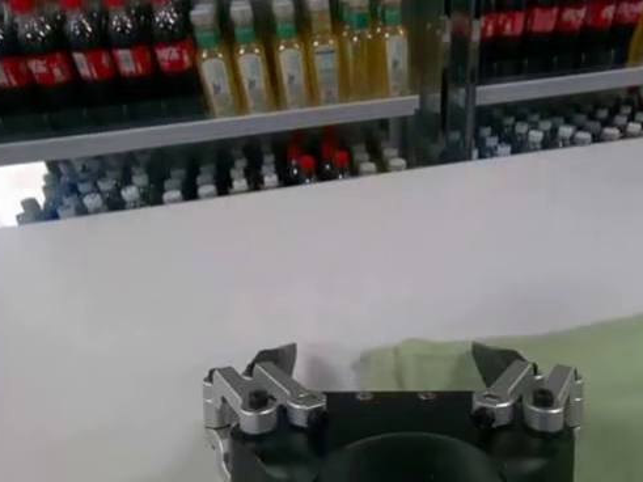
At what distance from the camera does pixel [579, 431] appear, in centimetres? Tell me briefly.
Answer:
The camera sees pixel [579, 431] at a depth of 18.7 centimetres.
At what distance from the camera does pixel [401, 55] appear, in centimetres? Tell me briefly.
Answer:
The camera sees pixel [401, 55] at a depth of 87.8 centimetres.
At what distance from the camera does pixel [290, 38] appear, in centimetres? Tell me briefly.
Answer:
The camera sees pixel [290, 38] at a depth of 85.3 centimetres.
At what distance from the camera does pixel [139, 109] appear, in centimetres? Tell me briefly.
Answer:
The camera sees pixel [139, 109] at a depth of 87.8 centimetres.
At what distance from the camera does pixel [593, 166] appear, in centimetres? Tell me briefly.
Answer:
The camera sees pixel [593, 166] at a depth of 39.9 centimetres.
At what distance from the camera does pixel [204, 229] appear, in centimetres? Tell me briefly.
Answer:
The camera sees pixel [204, 229] at a depth of 37.0 centimetres.
